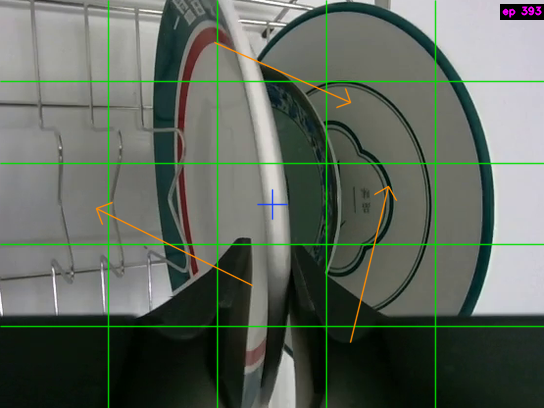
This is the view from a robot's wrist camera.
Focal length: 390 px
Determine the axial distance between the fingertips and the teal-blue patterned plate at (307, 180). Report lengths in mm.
55
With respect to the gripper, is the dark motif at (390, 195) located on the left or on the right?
right
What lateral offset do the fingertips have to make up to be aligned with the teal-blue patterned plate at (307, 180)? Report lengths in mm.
right 21
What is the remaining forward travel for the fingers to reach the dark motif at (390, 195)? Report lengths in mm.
42
